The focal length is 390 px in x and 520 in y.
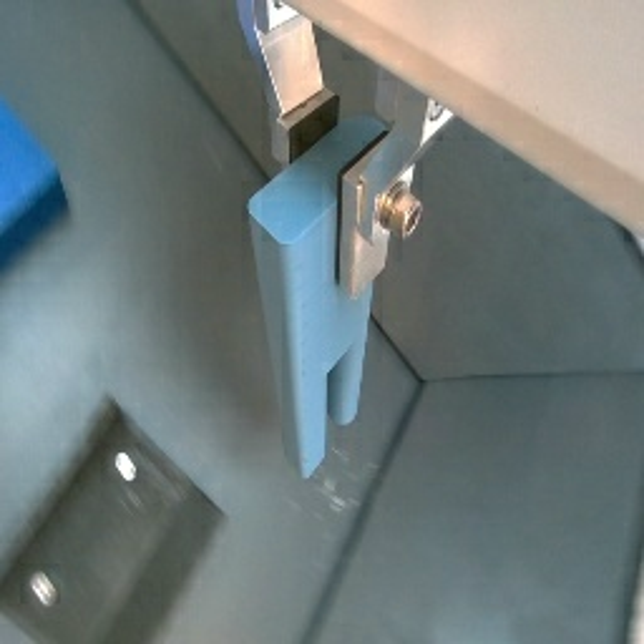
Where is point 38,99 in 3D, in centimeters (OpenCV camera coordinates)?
(-22.6, -13.7, 31.9)

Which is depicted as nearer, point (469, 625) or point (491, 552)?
point (469, 625)

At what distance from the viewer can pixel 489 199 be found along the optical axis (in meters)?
0.360

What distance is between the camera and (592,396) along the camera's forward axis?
1.260ft

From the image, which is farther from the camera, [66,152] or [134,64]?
[134,64]

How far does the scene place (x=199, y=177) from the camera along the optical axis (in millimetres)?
366

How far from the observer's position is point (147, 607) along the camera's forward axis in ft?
0.911

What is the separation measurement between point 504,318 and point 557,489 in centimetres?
12.7

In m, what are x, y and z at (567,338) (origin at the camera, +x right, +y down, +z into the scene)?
(0.251, 0.012, 0.387)

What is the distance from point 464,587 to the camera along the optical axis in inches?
13.09

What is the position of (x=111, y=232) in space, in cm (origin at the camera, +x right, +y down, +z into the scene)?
(-17.0, -5.6, 32.8)

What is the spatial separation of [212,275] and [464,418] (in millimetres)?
272

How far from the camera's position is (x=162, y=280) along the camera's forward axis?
33.9 centimetres

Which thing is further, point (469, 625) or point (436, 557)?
point (436, 557)

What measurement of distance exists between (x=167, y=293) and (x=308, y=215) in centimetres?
24.4

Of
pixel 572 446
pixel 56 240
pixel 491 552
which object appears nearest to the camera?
pixel 56 240

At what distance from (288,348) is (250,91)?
0.884ft

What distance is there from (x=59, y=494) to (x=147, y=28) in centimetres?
31.3

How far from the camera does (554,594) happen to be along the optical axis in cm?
31.7

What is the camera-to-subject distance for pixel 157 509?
1.004 ft

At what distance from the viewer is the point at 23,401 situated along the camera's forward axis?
0.938 ft

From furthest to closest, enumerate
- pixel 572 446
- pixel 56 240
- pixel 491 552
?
pixel 572 446 > pixel 491 552 > pixel 56 240

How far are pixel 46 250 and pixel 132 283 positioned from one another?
64mm
